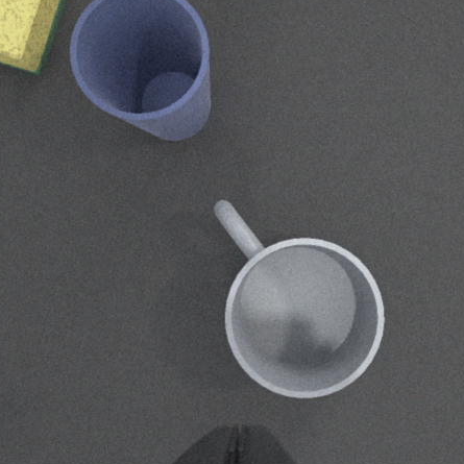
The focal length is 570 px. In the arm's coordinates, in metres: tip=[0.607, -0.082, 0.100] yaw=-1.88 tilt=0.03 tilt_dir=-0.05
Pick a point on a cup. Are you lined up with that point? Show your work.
Cup: at (145, 59)
Going straight down, the gripper lands at: (258, 344)
Offset right in the image ≈ -0.061 m
Offset up in the image ≈ 0.171 m
Image right, in the arm's axes = (cos(yaw), sin(yaw)) = (cos(-1.88), sin(-1.88)) = (-0.304, -0.953)
Image up, in the arm's axes = (-sin(yaw), cos(yaw)) = (0.953, -0.304)
Move = offset right × image right + offset up × image up = -0.061 × (-0.304, -0.953) + 0.171 × (0.953, -0.304) = (0.182, 0.006) m
Goal = tip + move = (0.607, -0.082) + (0.182, 0.006) = (0.789, -0.076) m
Distance to move = √(0.182² + 0.006²) = 0.182 m
Lined up (within 0.02 m)? 0.182 ≥ 0.02, so no
